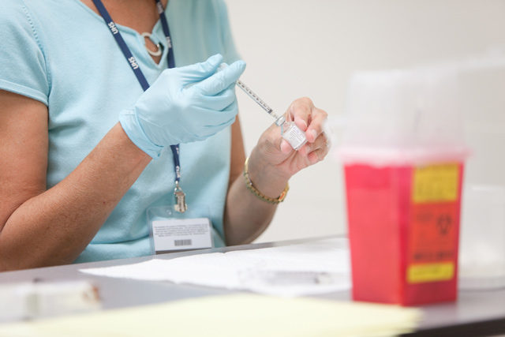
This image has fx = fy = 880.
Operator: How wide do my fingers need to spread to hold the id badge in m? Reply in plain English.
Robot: About 0.10 m.
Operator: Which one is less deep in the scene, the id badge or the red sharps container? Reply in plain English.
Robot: The red sharps container is in front.
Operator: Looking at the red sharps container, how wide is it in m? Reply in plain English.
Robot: The red sharps container: about 0.11 m.
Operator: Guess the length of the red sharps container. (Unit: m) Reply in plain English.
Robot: Approximately 0.22 m.
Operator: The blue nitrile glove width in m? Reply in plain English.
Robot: About 0.11 m.
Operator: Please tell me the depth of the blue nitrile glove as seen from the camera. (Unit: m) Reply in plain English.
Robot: The camera is 1.21 m from the blue nitrile glove.
